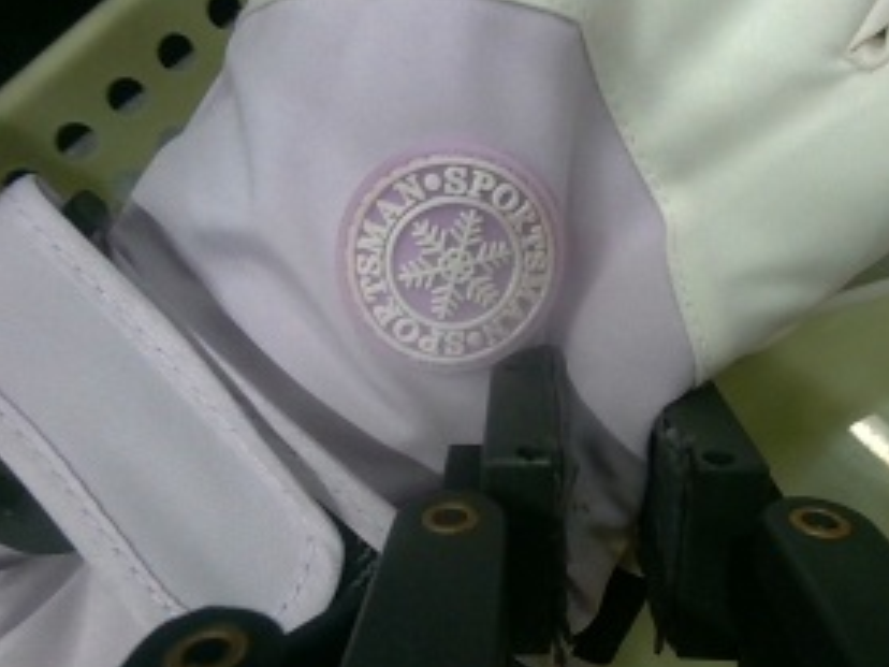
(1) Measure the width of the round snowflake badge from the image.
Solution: 27 mm
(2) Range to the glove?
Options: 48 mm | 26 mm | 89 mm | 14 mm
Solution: 89 mm
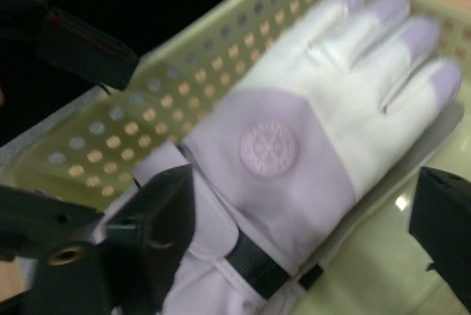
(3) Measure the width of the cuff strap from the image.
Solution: 15 mm
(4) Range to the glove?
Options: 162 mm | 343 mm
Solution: 162 mm
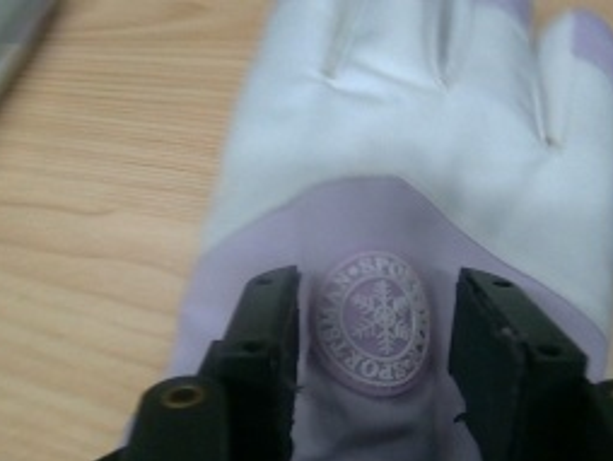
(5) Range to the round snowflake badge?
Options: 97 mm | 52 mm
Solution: 97 mm
